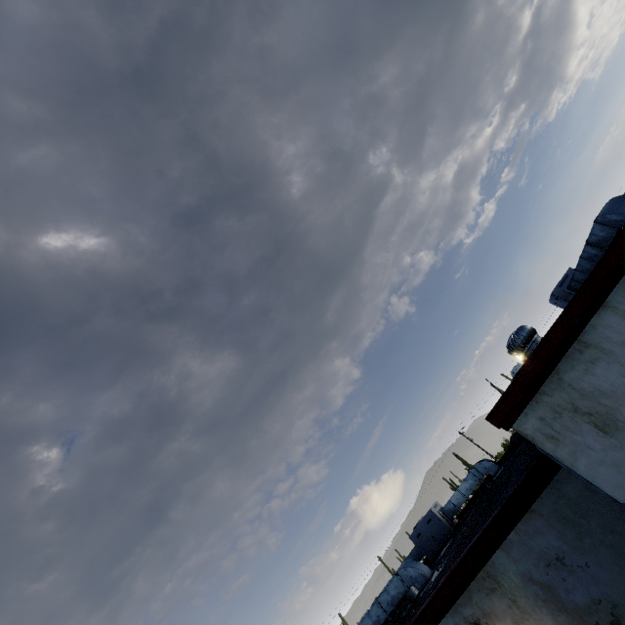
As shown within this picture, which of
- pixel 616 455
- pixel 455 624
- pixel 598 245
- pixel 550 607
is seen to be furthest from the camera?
pixel 598 245

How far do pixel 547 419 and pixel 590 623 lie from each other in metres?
3.13

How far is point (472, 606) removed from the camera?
486cm

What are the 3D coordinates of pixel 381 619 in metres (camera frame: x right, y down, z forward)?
(1.81, 8.09, 8.23)

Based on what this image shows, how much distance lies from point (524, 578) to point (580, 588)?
64cm

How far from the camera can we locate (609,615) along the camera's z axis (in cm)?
406

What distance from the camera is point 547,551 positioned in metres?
4.51

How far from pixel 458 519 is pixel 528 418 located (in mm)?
11201

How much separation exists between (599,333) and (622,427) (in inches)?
38.6

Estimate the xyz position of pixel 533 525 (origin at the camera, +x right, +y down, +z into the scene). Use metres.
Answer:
(3.29, 3.17, 4.64)

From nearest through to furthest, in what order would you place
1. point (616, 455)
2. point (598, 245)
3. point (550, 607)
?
point (616, 455) → point (550, 607) → point (598, 245)

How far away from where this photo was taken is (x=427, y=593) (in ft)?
24.2

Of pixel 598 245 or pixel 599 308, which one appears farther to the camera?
pixel 598 245

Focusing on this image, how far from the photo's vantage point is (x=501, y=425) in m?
3.72

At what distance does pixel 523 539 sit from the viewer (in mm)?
4676

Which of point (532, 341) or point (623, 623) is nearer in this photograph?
point (623, 623)

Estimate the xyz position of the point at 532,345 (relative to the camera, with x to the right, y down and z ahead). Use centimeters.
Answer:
(395, 59, 561)

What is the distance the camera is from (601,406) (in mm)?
3336

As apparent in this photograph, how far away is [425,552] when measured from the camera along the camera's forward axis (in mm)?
11000

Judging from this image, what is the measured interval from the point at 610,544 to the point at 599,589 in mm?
609

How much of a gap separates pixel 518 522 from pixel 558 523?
1.65 feet

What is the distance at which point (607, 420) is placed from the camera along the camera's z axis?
3.29m
